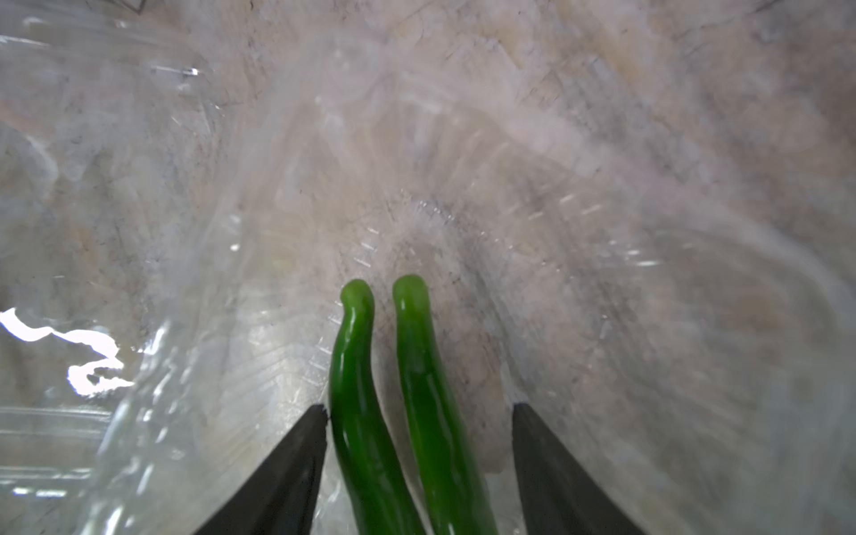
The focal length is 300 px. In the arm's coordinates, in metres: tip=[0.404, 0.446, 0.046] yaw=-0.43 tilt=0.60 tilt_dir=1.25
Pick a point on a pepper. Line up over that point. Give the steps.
Pepper: pixel (453, 483)
Going straight down, the gripper lands at: (419, 426)
Error right in the picture: about 0.011 m
Error up in the picture: about -0.014 m
Picture right, in the arm's axes = (cos(yaw), sin(yaw)) = (cos(-0.43), sin(-0.43)) = (0.909, -0.417)
Picture up, in the arm's axes = (-sin(yaw), cos(yaw)) = (0.417, 0.909)
Move = error right * picture right + error up * picture up = 0.011 * (0.909, -0.417) + (-0.014) * (0.417, 0.909) = (0.004, -0.017) m
Goal = tip + move = (0.404, 0.446) + (0.004, -0.017) = (0.408, 0.429) m
Length of the move = sqrt(0.004^2 + (-0.017)^2) = 0.017 m
Lined up to begin with (within 0.02 m)? 0.017 < 0.02, so yes
